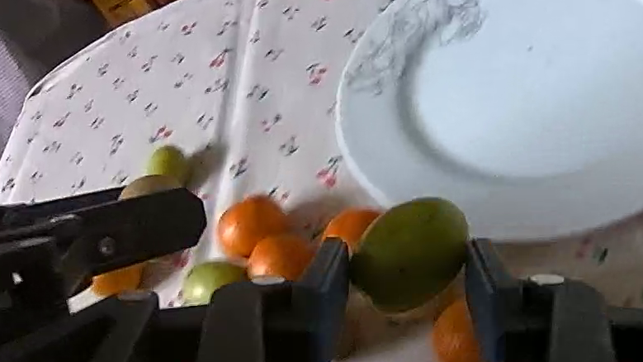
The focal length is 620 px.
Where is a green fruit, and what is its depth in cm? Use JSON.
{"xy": [409, 250], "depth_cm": 13.8}
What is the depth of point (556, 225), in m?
0.224
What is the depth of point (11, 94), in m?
0.606
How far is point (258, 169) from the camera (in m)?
0.324
